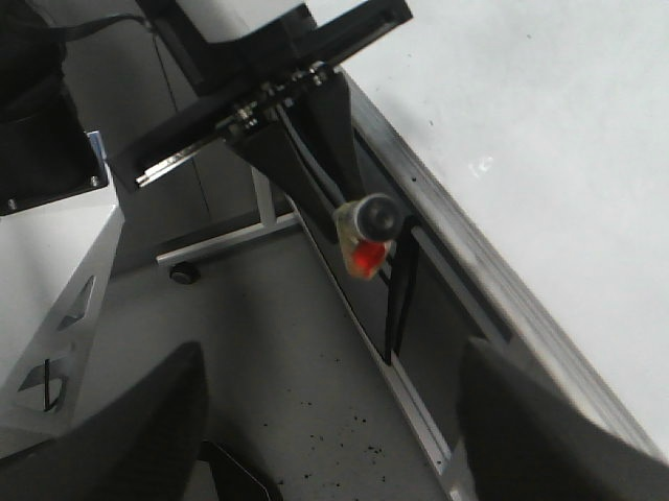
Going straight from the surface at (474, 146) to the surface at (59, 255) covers 33.9 cm.
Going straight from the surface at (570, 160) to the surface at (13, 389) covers 40.8 cm.
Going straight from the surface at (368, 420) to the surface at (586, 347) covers 81.6 cm.
